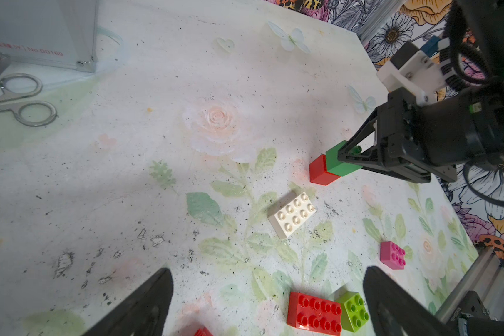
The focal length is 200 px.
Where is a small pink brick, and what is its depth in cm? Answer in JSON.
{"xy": [393, 259], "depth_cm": 32.0}
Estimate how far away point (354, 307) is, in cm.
25.2
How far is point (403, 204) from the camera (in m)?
0.423
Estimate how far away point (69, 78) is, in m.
0.225
